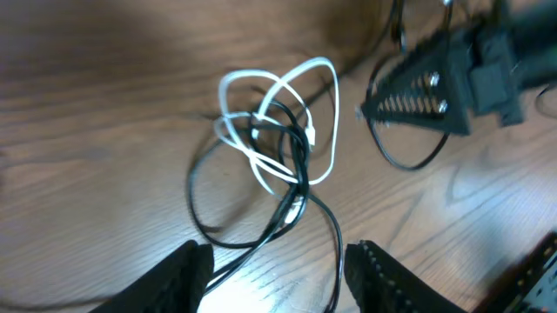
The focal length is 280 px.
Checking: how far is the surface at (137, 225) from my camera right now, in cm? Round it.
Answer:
Approximately 23 centimeters
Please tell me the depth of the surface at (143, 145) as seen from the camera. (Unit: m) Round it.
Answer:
Approximately 0.23 meters
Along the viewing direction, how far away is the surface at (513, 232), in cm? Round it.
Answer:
Approximately 44 centimeters
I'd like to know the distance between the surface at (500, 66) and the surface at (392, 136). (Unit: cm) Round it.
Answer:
Approximately 18 centimeters
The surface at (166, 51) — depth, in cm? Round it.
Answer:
Approximately 24 centimeters
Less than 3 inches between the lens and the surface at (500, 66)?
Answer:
Nope
